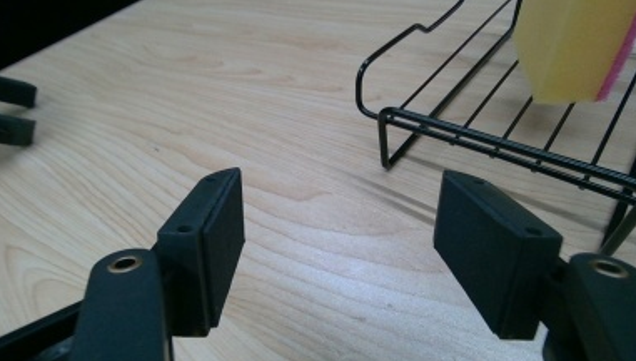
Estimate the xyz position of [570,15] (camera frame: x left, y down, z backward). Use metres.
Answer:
(-0.102, -0.066, -0.148)

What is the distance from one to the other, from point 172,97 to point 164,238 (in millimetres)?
281

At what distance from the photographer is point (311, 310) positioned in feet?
0.526

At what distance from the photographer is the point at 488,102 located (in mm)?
242

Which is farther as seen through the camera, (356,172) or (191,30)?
(191,30)

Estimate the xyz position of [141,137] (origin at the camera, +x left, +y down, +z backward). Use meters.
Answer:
(0.140, -0.034, -0.283)

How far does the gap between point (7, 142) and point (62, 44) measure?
0.832ft

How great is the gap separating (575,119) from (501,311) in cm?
19.2

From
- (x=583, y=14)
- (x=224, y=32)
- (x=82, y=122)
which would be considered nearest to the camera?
(x=583, y=14)

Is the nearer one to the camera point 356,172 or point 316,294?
point 316,294

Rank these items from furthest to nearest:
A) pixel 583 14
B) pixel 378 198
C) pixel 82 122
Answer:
pixel 82 122
pixel 378 198
pixel 583 14

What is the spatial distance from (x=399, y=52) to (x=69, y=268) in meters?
0.282

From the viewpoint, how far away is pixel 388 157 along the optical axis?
0.202m

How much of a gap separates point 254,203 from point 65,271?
0.112 meters

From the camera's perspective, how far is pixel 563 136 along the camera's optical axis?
0.209 m

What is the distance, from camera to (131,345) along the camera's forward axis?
48 millimetres

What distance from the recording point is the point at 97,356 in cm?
4.7

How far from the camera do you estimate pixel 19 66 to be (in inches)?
17.47

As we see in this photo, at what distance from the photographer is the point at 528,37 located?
0.189m

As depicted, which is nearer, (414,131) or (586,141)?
(414,131)

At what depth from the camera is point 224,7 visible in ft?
1.513

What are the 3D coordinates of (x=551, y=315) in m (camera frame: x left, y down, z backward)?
(-0.044, 0.025, -0.069)

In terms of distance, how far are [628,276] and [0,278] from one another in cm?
27.6
